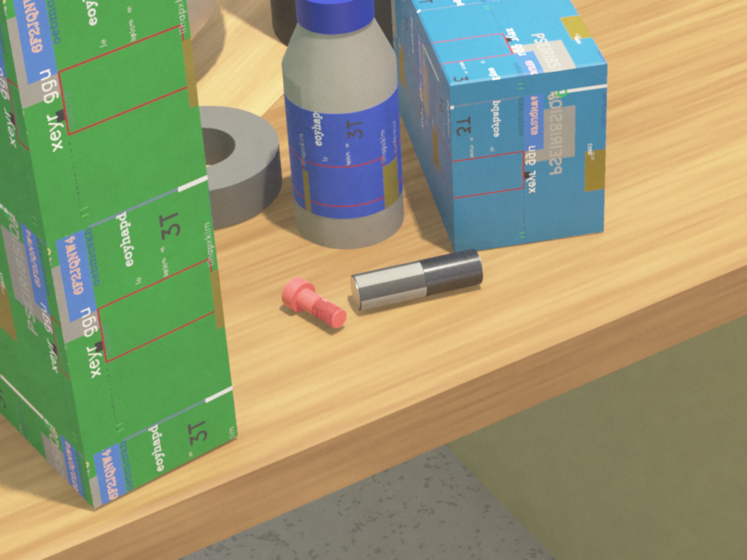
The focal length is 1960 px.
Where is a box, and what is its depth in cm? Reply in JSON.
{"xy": [504, 117], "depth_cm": 75.3}
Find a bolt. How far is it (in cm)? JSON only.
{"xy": [311, 302], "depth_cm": 75.0}
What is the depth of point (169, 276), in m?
0.65
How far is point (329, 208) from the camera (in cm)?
78.3
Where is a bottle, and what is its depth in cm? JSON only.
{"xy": [343, 125], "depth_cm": 75.9}
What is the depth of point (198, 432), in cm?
68.7
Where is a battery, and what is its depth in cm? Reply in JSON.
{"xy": [416, 279], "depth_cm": 75.5}
